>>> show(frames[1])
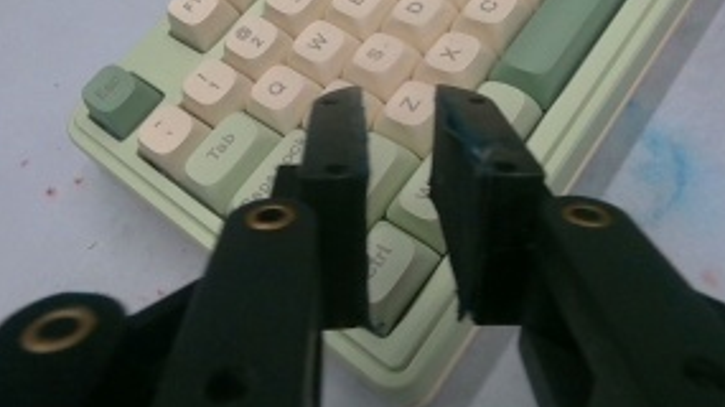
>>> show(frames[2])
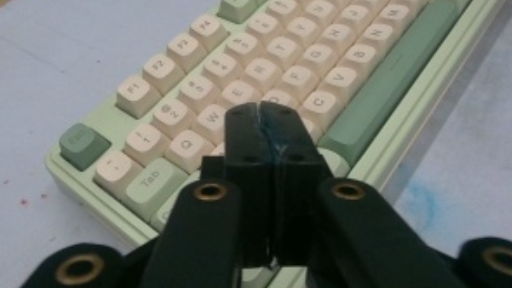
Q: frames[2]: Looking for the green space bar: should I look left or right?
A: right
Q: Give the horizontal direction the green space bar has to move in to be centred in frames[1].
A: left
